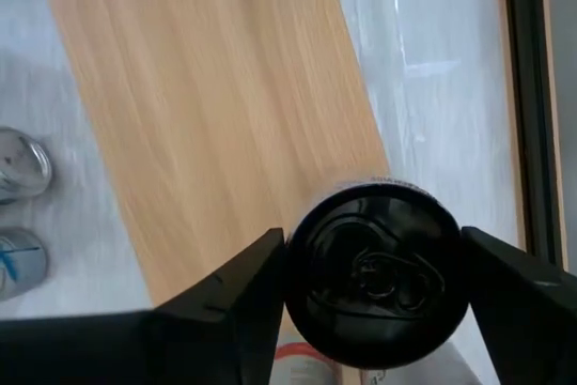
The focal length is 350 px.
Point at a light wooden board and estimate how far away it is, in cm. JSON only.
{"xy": [224, 97], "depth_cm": 24.4}
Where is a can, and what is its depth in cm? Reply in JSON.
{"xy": [25, 160], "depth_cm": 26.1}
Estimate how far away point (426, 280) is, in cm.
9.7
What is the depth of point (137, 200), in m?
0.247
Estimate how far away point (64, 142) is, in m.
0.288
